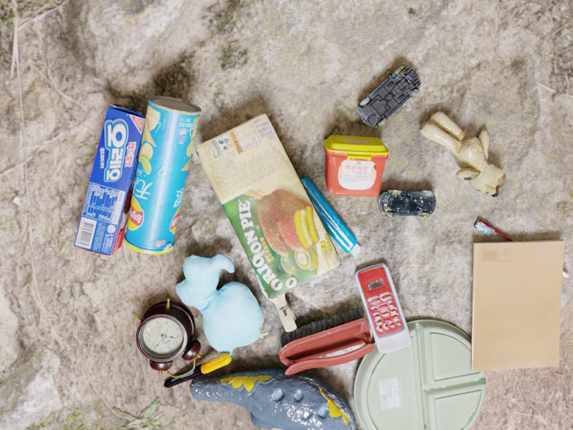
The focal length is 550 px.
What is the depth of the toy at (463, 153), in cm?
82.8
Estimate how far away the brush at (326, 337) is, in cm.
84.3
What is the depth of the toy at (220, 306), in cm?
82.9
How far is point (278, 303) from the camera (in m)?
0.828
